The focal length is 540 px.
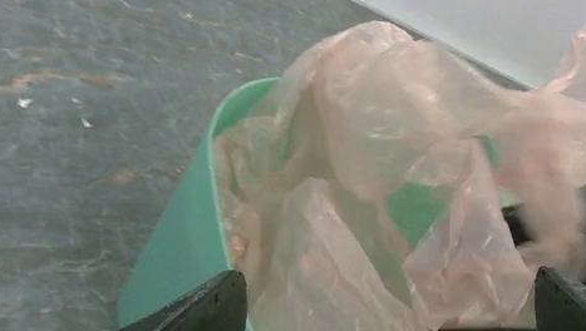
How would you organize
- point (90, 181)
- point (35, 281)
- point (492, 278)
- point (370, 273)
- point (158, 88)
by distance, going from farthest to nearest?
point (158, 88)
point (90, 181)
point (35, 281)
point (370, 273)
point (492, 278)

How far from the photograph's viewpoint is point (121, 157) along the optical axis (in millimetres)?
519

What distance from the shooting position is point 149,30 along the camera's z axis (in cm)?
60.2

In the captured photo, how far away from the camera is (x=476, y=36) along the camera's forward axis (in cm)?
88.1

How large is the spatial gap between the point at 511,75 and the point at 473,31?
12.3cm

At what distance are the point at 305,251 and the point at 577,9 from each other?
0.81 meters

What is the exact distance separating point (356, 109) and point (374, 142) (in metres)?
0.02

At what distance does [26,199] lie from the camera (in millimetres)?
466

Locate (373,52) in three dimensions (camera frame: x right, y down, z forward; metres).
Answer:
(0.037, -0.051, 0.247)

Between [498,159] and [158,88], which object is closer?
[498,159]

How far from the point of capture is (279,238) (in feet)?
0.78

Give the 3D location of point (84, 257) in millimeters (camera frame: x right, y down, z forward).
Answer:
(-162, 75, 463)

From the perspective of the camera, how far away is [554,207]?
0.20 meters

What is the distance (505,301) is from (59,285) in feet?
1.21

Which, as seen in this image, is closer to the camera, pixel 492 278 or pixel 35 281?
pixel 492 278

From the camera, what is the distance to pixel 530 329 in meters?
0.17

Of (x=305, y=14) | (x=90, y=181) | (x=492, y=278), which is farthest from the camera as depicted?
(x=305, y=14)

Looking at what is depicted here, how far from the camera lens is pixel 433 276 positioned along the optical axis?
18.8 centimetres

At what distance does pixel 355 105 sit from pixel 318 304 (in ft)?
0.28

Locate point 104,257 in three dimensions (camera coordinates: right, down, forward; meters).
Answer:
(-0.149, 0.076, 0.469)

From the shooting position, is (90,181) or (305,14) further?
(305,14)

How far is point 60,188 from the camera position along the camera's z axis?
0.48 m

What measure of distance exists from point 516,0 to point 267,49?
0.42 metres
